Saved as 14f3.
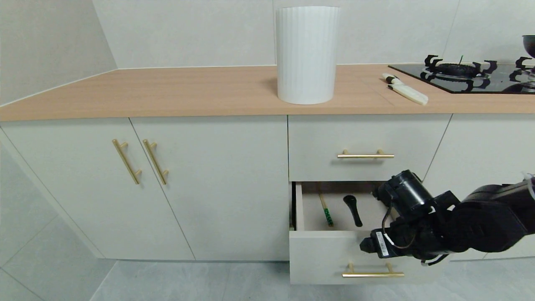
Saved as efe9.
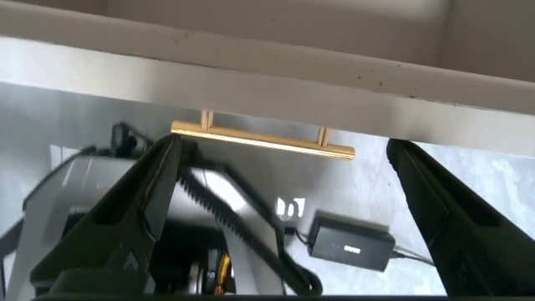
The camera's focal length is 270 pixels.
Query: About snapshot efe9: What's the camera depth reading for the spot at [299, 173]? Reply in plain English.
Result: Maybe 27.6 inches.
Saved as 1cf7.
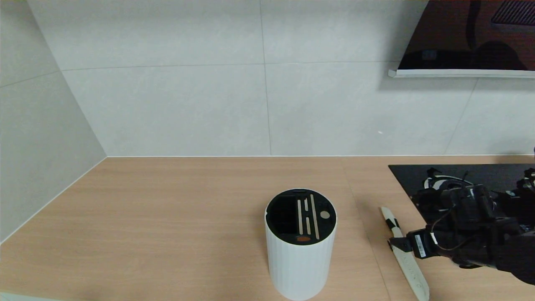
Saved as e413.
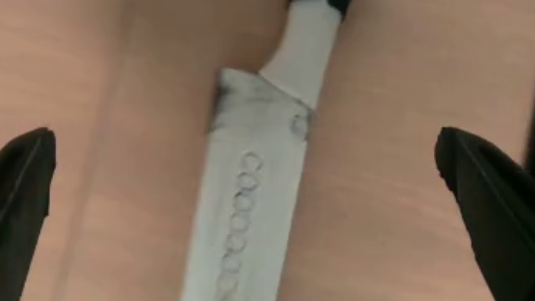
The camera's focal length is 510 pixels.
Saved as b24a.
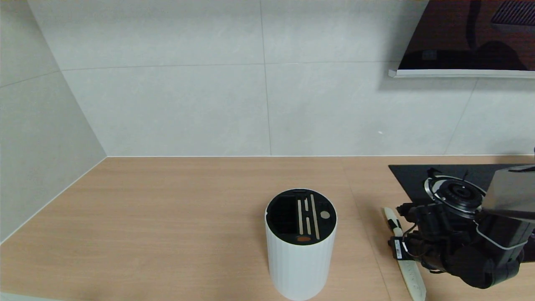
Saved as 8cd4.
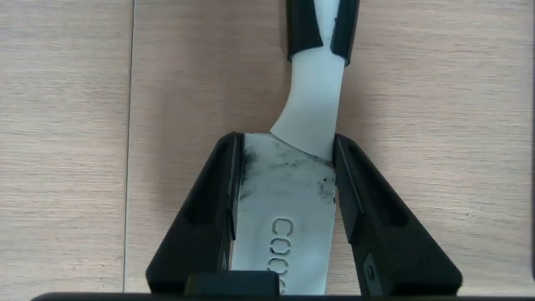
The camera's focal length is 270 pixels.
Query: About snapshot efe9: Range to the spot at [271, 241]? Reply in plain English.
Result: Looks like 18.3 inches.
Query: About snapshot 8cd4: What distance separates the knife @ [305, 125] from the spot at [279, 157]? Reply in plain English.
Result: About 0.7 inches apart.
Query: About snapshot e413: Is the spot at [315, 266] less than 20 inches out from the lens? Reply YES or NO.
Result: YES
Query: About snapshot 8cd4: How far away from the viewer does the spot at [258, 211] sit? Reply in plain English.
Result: The depth is 4.6 inches.
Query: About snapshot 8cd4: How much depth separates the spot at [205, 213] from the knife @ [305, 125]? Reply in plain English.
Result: My estimate is 1.3 inches.
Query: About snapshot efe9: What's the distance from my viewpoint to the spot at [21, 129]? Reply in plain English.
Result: Close to 26.7 inches.
